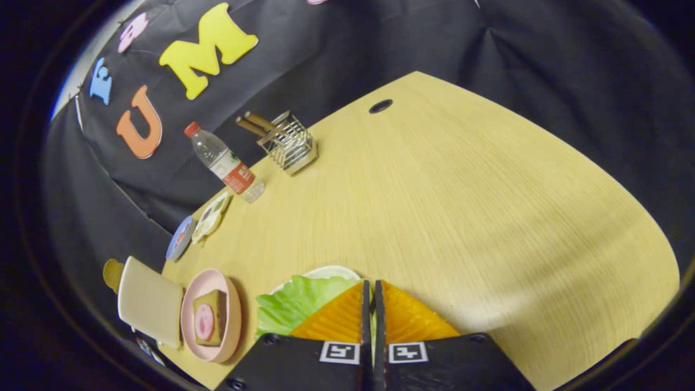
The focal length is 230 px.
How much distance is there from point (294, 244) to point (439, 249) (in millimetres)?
192

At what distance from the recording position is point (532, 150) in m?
0.171

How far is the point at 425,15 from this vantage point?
0.446m

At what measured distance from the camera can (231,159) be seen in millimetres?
427

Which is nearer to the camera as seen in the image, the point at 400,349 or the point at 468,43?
the point at 400,349

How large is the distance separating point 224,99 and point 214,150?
1.369ft

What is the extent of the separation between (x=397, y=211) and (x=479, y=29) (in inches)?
29.00

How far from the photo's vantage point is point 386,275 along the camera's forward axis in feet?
0.610

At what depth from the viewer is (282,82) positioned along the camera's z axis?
2.088 feet

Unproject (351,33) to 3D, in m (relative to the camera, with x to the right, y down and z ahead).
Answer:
(-0.016, -0.575, 0.530)

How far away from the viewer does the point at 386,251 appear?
20.5 centimetres

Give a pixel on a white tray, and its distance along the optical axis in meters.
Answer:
(332, 271), 0.203 meters

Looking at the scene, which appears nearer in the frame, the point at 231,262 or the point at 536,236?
the point at 536,236

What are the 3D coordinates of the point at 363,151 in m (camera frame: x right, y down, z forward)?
(0.025, -0.080, 0.353)

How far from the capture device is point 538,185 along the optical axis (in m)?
0.146

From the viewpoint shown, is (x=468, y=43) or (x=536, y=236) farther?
(x=468, y=43)

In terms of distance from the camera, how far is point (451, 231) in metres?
0.177

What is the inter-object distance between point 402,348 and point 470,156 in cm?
22.6
